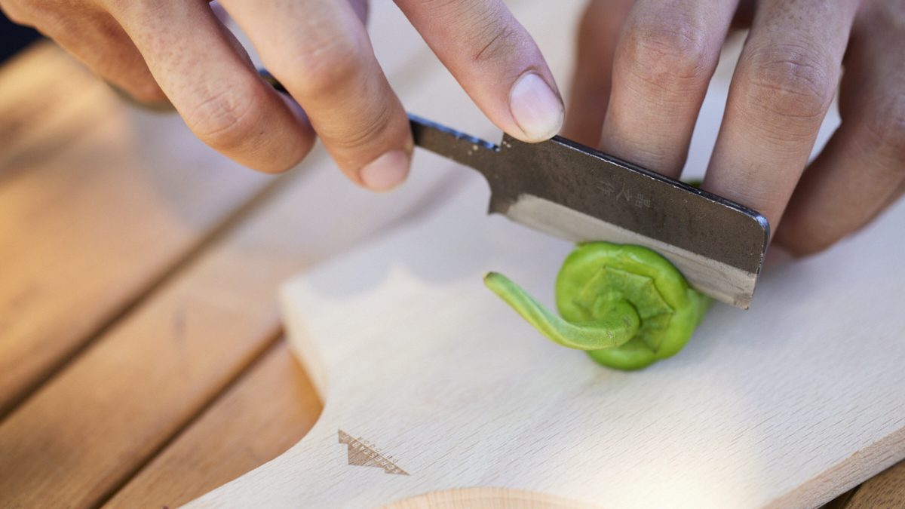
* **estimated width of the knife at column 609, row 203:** 0.6 inches
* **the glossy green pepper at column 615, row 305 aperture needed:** 0.9 inches
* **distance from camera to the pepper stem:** 9.1 inches
